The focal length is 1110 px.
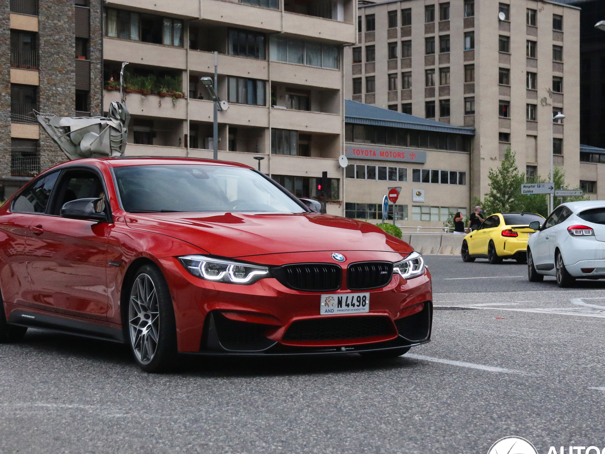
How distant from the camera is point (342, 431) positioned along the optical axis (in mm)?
5049

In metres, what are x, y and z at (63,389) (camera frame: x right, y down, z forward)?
(-1.38, 0.94, 6.38)

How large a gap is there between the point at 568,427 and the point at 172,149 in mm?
58169

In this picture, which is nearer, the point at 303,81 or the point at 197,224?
the point at 197,224

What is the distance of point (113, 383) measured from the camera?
21.5 feet

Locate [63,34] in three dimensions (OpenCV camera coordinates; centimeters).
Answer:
(-1219, -981, 5597)

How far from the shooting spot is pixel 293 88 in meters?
70.1

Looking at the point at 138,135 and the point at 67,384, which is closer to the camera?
the point at 67,384

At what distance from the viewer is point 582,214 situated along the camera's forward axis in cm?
1758

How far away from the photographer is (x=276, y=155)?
66.9 meters

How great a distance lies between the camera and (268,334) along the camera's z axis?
21.7 ft

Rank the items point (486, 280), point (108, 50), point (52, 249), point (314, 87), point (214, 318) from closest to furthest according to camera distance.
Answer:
1. point (214, 318)
2. point (52, 249)
3. point (486, 280)
4. point (108, 50)
5. point (314, 87)

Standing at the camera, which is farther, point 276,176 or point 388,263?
point 276,176

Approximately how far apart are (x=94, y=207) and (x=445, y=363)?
259 cm

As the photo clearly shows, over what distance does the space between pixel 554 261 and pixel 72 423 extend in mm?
13830

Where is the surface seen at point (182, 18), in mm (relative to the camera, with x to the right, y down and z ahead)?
(-6743, -11744, 62037)

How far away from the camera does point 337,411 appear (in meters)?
5.54

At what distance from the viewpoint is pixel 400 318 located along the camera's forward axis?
703 cm

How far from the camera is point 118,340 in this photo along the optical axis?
7.24 metres

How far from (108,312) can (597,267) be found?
11507 mm

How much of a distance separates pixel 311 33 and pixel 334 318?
6217cm

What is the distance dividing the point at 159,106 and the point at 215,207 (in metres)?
53.9

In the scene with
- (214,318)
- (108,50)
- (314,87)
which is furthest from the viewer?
(314,87)
